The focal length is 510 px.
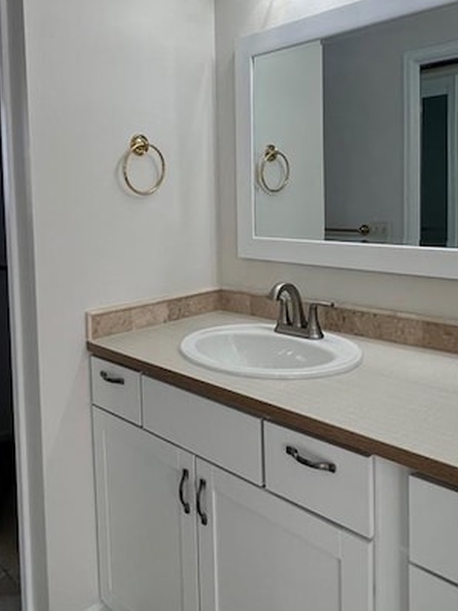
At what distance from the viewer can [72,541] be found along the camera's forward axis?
63.9 inches

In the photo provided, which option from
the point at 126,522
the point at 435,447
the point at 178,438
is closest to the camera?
the point at 435,447

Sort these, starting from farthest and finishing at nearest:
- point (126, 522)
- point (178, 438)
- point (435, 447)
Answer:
point (126, 522) → point (178, 438) → point (435, 447)

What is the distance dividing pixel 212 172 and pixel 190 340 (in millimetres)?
698

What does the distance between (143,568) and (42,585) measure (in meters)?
0.35

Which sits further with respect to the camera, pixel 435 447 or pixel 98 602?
pixel 98 602

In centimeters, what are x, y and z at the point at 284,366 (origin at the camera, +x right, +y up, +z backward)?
(15, -16, -153)

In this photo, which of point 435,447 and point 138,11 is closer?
point 435,447

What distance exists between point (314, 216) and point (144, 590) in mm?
1189

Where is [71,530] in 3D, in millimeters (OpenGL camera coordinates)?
(-480, -653, -1614)

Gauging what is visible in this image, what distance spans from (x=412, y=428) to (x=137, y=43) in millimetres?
1331

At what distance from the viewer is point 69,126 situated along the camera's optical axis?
1387 mm

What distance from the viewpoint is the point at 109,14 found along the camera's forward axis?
1.43 meters

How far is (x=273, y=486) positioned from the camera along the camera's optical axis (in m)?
1.12

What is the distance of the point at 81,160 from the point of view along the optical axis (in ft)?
4.70

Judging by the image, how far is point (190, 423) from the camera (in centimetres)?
127

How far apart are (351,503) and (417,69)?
110 cm

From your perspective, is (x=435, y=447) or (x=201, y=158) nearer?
(x=435, y=447)

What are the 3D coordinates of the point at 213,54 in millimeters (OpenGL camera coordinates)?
(-60, 928, -1767)

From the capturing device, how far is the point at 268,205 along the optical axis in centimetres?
175

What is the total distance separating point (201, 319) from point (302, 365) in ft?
1.51

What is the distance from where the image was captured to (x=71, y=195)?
1428 millimetres

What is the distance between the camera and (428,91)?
4.47 feet
